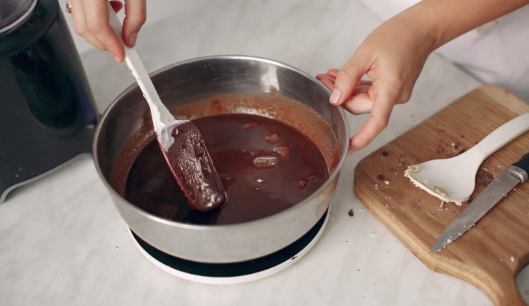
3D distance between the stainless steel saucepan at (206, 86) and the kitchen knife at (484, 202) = 11.6 inches
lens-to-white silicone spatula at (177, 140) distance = 30.1 inches
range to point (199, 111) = 34.1 inches
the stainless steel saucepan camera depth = 33.4 inches
